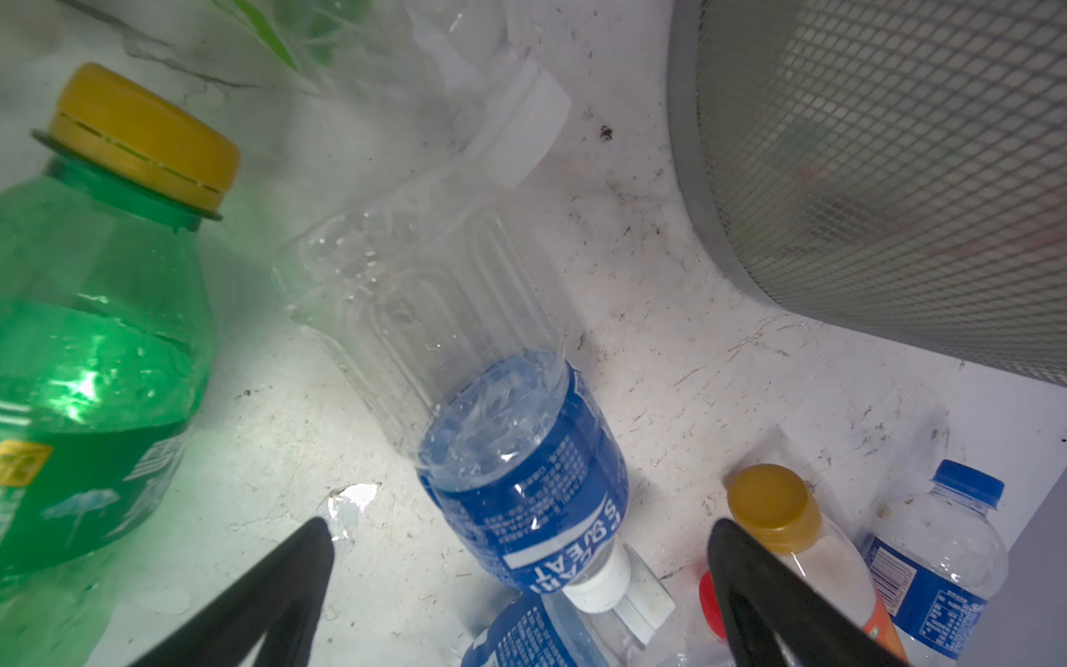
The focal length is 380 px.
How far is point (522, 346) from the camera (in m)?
0.163
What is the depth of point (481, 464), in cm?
10.6
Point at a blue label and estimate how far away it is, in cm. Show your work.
Position in the image: (535, 522)
Edges: (469, 548), (614, 439)
Span in the image = √((614 - 469)² + (548 - 439)²) = 181 px
True span ≈ 5.6 cm
Distance from the camera = focal length · true span / span in the image = 380 · 5.6 / 181 = 11.8 cm
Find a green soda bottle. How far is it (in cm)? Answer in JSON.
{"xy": [105, 313], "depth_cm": 7.9}
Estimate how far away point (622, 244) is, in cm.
16.9
